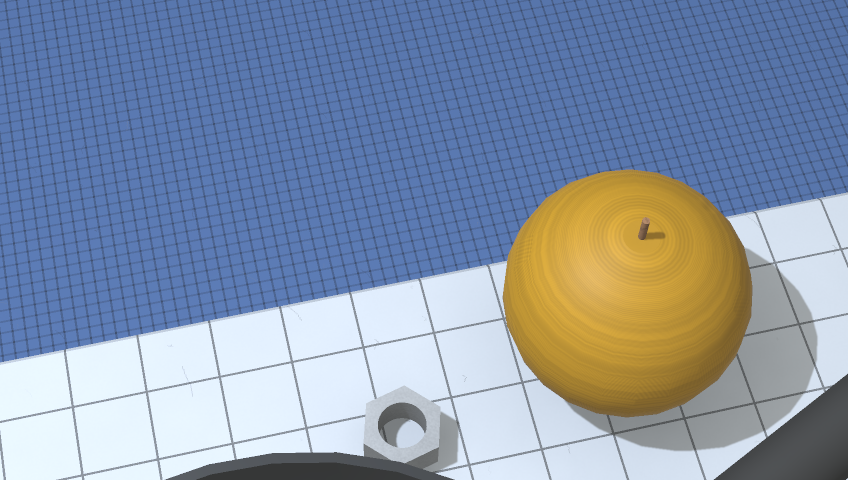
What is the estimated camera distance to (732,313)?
529 mm

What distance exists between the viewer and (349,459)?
44.4 centimetres

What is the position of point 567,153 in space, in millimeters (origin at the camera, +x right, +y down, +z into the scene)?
(135, -81, 1532)

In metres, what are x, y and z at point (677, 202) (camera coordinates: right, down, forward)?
(0.083, -0.012, 0.533)

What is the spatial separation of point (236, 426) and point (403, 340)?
67mm

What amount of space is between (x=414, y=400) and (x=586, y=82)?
104.3 centimetres

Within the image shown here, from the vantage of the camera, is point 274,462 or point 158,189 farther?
point 158,189

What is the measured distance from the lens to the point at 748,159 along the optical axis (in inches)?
60.34

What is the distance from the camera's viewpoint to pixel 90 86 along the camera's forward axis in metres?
1.56

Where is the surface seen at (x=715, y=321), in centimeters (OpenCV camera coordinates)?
(9.3, 2.6, 52.4)

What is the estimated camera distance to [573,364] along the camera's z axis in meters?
0.53

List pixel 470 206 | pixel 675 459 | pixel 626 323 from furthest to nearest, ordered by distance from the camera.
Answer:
pixel 470 206 > pixel 675 459 > pixel 626 323

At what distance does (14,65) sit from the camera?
5.151 ft

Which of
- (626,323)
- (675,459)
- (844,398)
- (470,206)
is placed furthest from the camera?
(470,206)

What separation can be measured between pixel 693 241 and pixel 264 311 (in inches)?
6.39

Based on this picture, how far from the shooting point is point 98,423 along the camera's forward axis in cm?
57.1

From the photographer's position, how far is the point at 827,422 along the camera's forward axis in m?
0.44

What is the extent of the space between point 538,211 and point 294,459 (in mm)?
146

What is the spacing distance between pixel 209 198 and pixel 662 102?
0.44 metres

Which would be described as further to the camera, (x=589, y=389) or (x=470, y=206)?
(x=470, y=206)

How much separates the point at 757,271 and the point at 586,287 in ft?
0.37

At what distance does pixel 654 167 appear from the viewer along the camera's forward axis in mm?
1526

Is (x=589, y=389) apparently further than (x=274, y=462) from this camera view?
Yes
